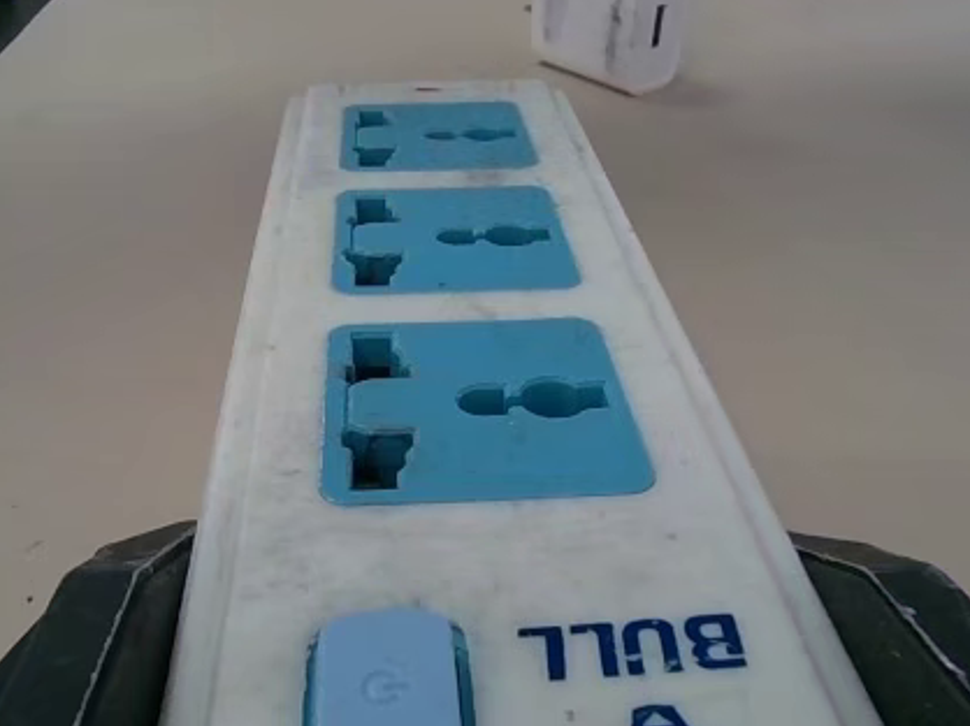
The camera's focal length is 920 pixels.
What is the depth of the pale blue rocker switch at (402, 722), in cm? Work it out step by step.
True size ≈ 1.1 cm
Opposite edges: (307, 722), (460, 722)
Apparent size = 460 - 307 = 153 px
Distance = focal length · true size / apparent size = 920 · 1.1 / 153 = 6.6 cm
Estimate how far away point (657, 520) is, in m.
0.082
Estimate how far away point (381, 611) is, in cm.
7.0
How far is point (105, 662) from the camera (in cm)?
6.8
